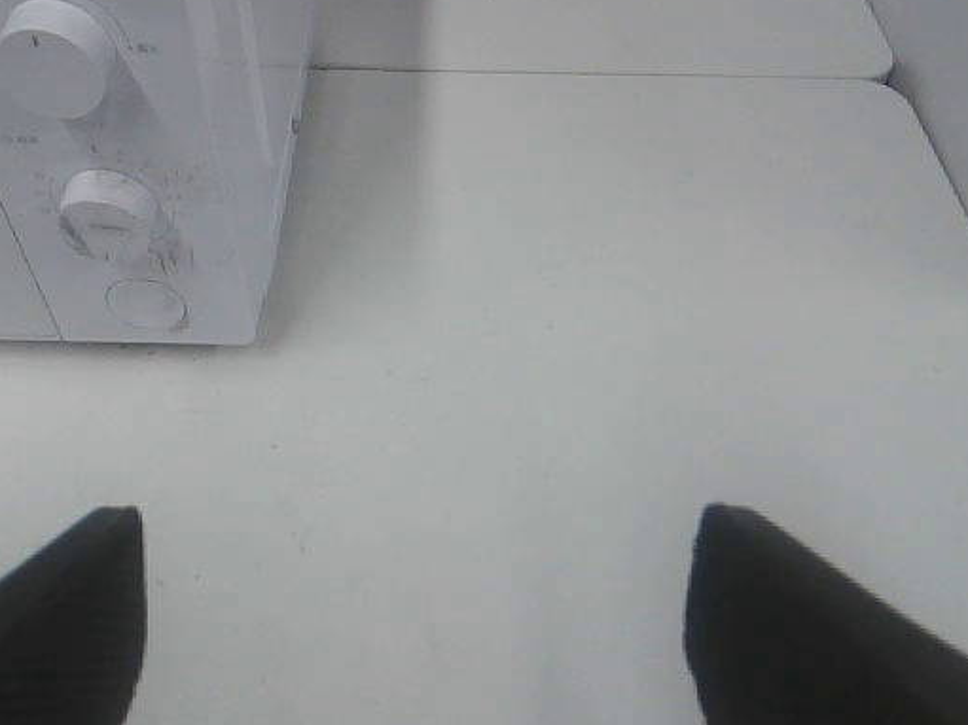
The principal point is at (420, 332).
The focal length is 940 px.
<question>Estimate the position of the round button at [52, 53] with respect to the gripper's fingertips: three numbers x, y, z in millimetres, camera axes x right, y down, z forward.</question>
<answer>(-120, -121, 190)</answer>
